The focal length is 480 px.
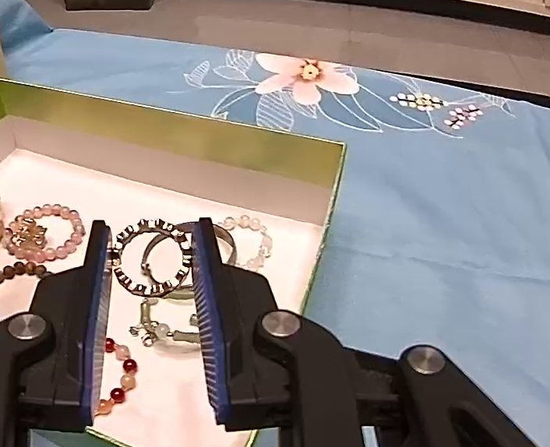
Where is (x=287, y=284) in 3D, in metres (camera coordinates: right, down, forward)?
(0.008, 0.039, 0.302)

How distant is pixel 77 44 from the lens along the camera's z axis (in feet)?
1.651

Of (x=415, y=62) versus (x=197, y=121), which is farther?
(x=415, y=62)

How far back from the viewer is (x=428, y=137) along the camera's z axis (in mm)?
424

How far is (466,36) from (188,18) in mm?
1063

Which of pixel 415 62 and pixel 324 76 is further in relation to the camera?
pixel 415 62

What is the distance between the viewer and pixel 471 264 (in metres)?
0.322

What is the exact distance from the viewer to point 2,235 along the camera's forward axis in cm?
30.1

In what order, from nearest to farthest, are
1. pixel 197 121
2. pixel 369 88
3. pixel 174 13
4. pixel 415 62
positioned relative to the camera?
1. pixel 197 121
2. pixel 369 88
3. pixel 415 62
4. pixel 174 13

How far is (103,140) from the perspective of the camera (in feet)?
1.092

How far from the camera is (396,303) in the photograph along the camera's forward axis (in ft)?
0.982

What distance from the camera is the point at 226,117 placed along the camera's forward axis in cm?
42.5

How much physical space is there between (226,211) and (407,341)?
155 mm

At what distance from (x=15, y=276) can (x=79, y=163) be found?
11.7 centimetres

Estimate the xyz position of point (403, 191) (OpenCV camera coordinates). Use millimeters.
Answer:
(102, -21, 371)

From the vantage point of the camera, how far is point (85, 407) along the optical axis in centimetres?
7.1

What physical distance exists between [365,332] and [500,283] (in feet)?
0.354

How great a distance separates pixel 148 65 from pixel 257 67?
0.392 ft

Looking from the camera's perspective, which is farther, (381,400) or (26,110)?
(26,110)

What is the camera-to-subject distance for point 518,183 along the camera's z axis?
1.257 feet

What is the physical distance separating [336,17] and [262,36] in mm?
338

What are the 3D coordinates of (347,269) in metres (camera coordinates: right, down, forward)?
(0.048, 0.031, 0.317)

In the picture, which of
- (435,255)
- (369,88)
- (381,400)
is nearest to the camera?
(381,400)
